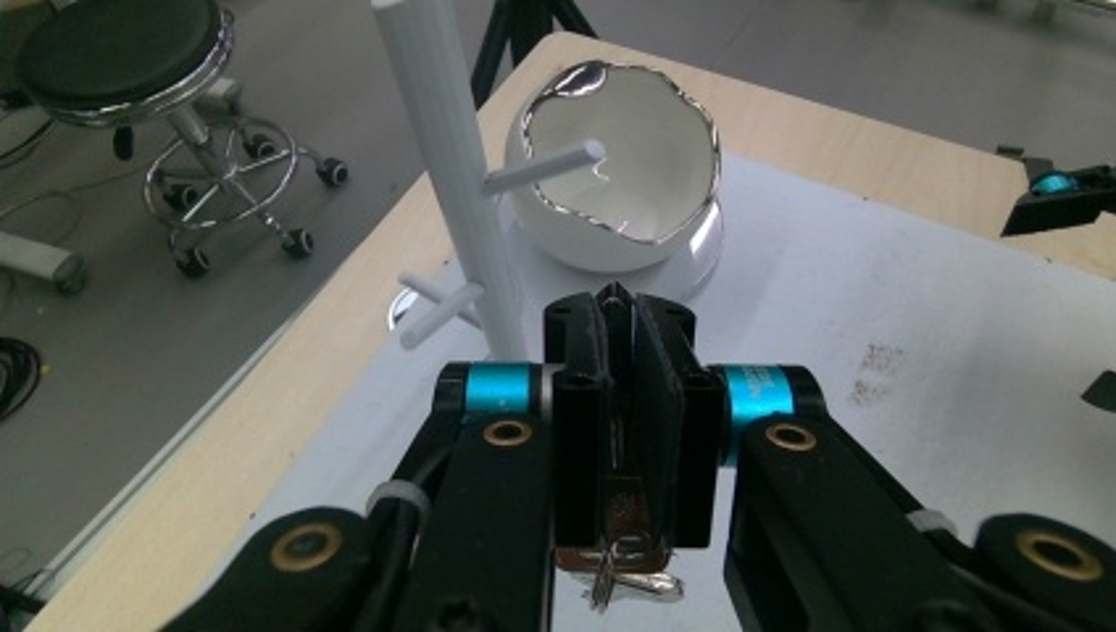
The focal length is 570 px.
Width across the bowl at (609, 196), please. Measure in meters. Approx. 0.12 meters
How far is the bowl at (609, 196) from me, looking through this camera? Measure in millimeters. Approx. 397 millimeters
